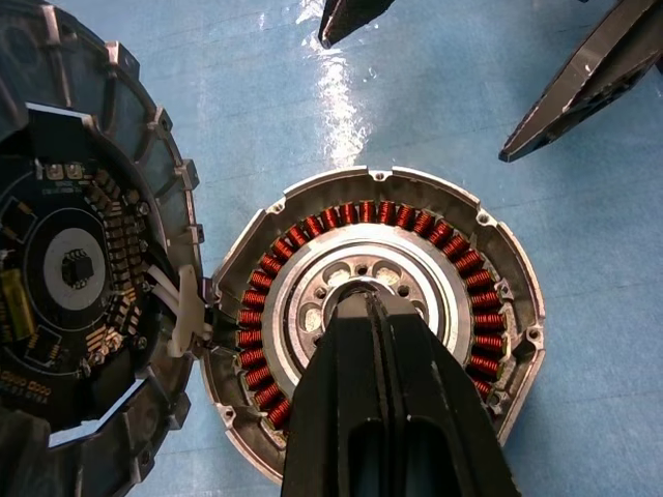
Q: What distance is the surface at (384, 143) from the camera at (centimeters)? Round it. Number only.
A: 17
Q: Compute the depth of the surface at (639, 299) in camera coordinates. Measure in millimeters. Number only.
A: 135
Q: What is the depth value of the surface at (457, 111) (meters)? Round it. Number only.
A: 0.17
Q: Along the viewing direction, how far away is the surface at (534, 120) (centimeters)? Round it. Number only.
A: 11
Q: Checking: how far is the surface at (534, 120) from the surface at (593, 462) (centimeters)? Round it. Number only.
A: 10
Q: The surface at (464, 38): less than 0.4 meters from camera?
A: yep
